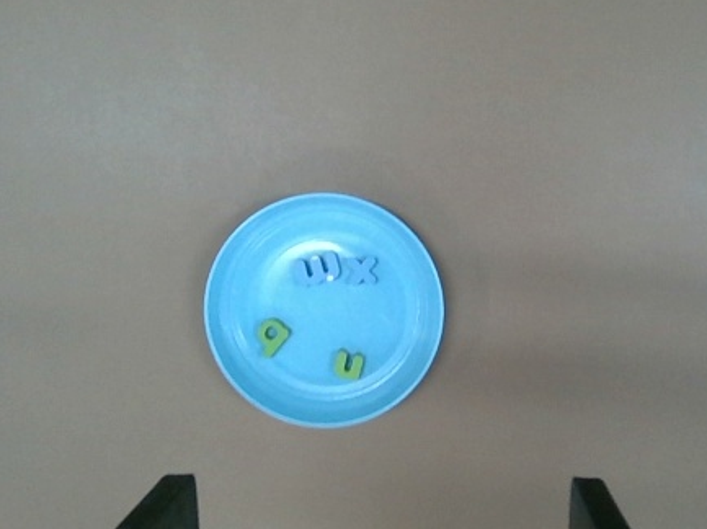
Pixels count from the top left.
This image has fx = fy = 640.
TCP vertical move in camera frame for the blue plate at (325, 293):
up
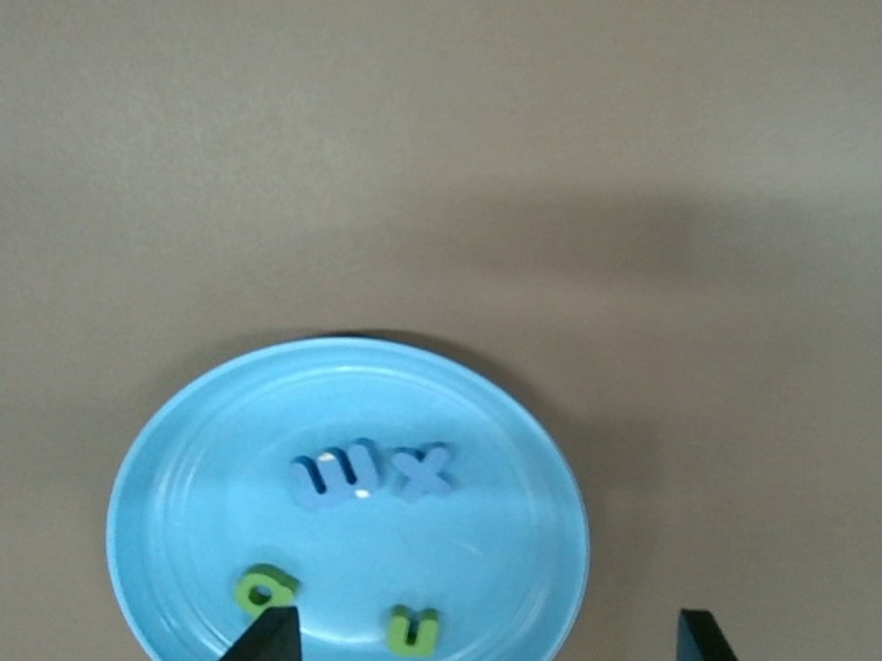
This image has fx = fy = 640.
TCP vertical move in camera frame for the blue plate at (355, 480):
up
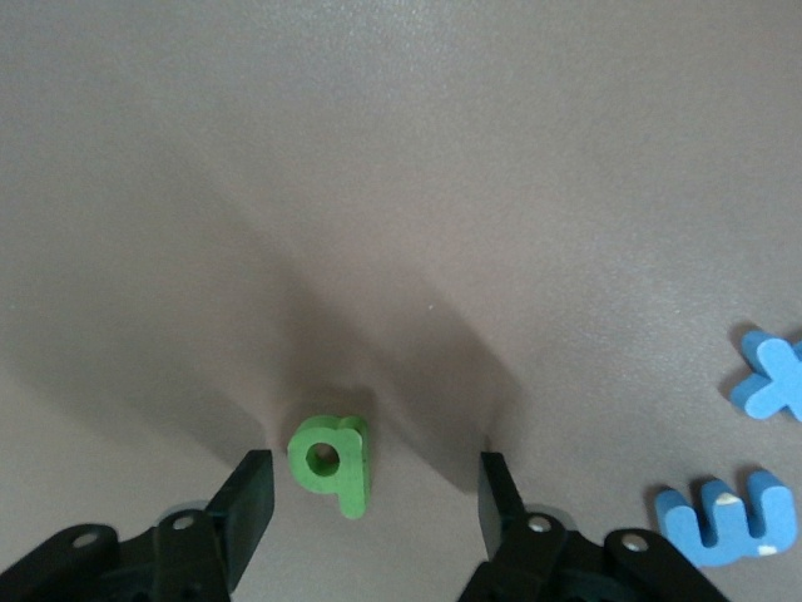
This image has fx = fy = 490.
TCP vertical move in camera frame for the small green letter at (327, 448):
up
